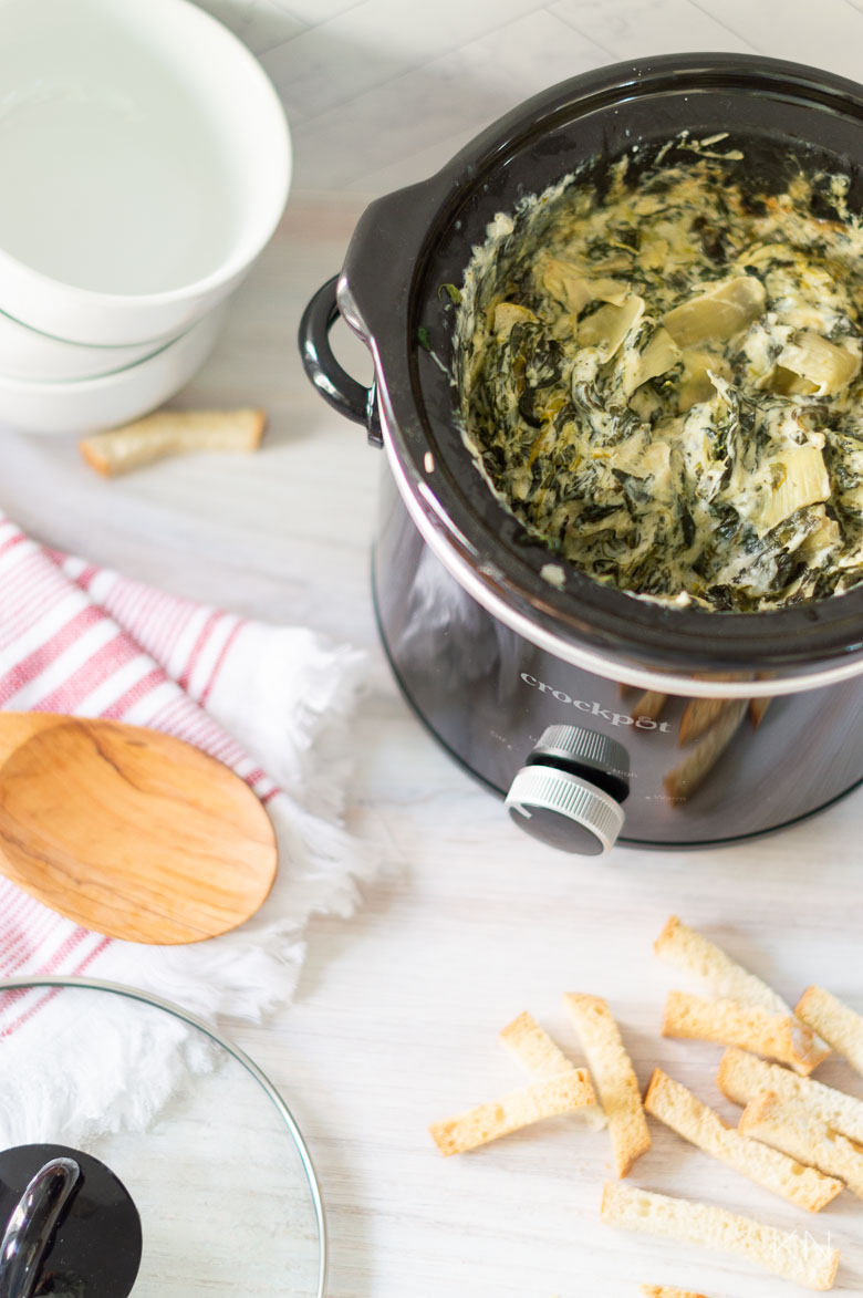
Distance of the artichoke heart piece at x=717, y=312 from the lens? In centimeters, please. Somewhere near 67.7 centimeters.
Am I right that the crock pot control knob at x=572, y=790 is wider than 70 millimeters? no
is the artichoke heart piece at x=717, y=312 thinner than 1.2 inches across yes
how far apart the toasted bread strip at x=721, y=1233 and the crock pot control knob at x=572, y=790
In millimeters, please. Roughly 174 millimeters in a straight line.
